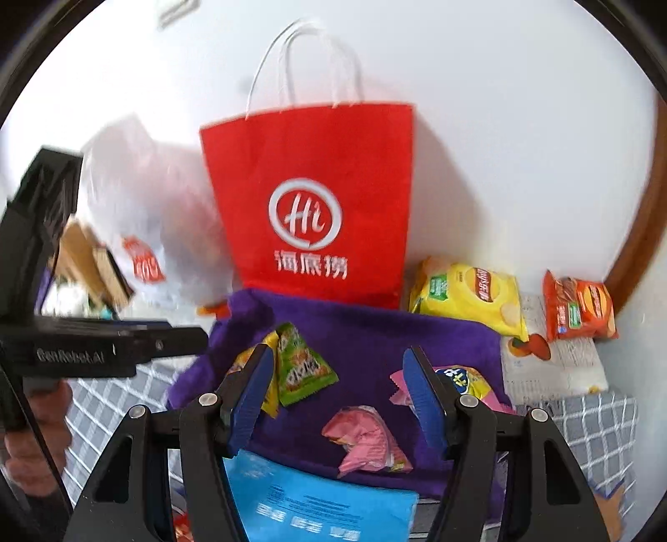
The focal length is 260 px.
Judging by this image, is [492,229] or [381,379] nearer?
[381,379]

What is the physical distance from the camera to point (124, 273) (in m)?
0.35

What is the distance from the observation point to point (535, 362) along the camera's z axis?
0.28m

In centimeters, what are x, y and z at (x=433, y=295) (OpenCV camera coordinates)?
(12.5, 1.5, 32.6)

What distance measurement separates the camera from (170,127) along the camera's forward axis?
301 millimetres

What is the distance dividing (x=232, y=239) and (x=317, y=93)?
22.1 centimetres

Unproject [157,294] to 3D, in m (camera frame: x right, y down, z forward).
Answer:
(-0.314, 0.019, 0.366)

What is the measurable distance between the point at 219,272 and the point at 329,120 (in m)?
0.27

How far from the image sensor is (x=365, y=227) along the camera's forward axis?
0.859ft

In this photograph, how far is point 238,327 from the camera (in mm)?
318

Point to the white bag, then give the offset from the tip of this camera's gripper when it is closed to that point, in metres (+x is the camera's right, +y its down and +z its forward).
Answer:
(146, 217), offset (-0.250, -0.123, 0.127)

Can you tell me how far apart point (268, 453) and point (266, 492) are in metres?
0.05

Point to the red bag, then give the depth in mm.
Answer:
(309, 209), 265 mm

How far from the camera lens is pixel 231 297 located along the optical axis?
13.50 inches

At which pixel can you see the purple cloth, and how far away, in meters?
[375, 334], 0.327 meters

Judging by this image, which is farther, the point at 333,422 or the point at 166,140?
the point at 166,140

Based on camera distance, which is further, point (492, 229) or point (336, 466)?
point (492, 229)

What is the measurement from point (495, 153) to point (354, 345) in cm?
31.6

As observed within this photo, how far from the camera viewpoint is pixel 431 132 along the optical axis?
0.874ft

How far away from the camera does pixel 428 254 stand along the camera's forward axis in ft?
1.27
